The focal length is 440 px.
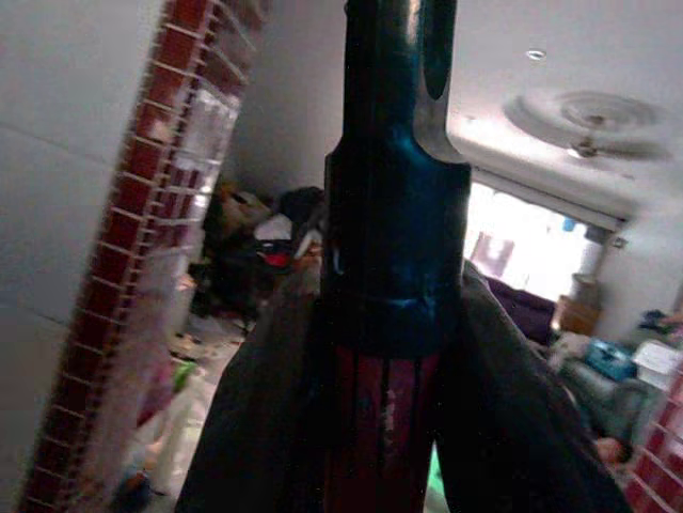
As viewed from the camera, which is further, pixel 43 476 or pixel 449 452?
pixel 43 476

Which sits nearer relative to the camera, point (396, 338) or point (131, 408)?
point (396, 338)

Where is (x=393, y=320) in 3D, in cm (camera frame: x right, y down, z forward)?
(0.7, 0.9, 6.3)

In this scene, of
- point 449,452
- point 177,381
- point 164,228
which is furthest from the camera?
point 177,381

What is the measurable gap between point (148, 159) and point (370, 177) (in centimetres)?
56.2

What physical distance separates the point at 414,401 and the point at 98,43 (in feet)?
2.12

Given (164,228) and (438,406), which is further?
(164,228)

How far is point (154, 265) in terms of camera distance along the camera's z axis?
24.19 inches

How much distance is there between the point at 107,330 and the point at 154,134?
276 mm

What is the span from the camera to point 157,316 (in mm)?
698

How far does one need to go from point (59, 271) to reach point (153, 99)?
0.27m

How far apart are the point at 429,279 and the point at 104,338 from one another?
2.128 feet

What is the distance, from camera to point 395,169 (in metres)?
0.06

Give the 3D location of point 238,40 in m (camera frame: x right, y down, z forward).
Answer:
(-0.149, -0.310, 0.622)

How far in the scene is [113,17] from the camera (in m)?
0.54

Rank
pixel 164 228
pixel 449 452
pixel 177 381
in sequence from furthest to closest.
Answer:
pixel 177 381
pixel 164 228
pixel 449 452

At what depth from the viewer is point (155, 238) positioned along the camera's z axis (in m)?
0.59

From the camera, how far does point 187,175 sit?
62.0 centimetres

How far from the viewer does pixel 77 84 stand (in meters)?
0.56

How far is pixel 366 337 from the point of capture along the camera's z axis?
0.207 ft

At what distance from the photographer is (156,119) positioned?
0.55 meters

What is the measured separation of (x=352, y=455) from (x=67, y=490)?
757 mm

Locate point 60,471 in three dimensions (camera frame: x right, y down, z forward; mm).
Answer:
(-408, 313, 628)
